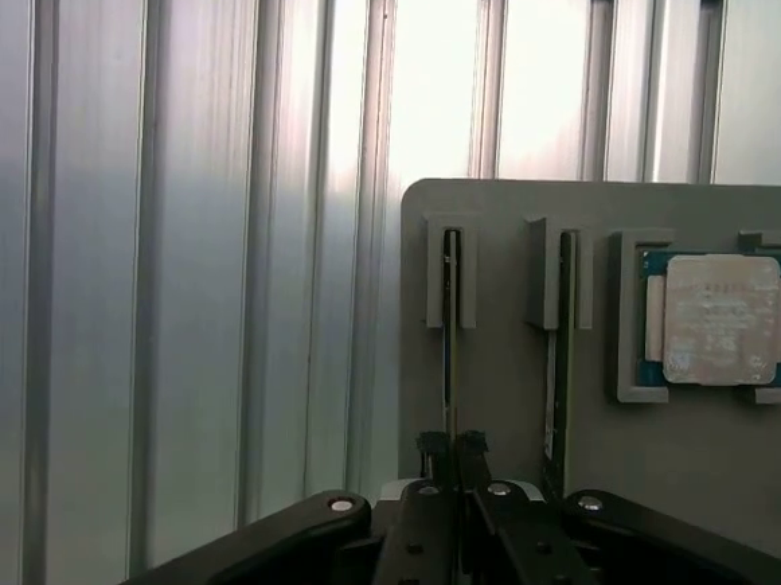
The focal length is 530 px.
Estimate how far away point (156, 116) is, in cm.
19.1
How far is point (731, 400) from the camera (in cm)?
18.5
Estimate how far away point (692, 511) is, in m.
0.187
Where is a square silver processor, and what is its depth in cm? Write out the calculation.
Pixel: (723, 339)
Edge pixels: (723, 254), (723, 385)
Apparent span = 385 − 254 = 131 px
Physical span ≈ 4.3 cm
Distance = focal length × physical span / apparent span = 530 × 4.3 / 131 = 17.4 cm
